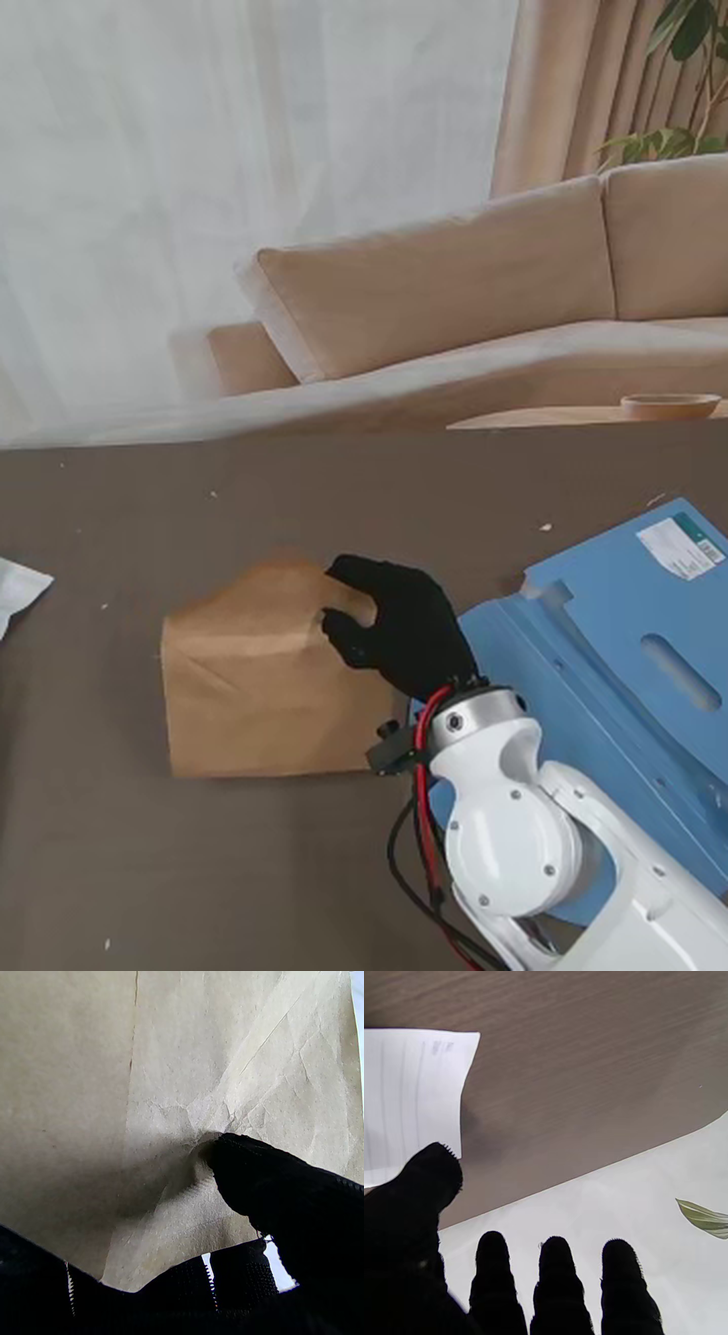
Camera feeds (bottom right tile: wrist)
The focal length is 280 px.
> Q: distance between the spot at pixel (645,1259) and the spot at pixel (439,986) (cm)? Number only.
34.2
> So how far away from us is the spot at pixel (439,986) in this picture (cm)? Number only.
8.8
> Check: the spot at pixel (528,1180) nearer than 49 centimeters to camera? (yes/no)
yes
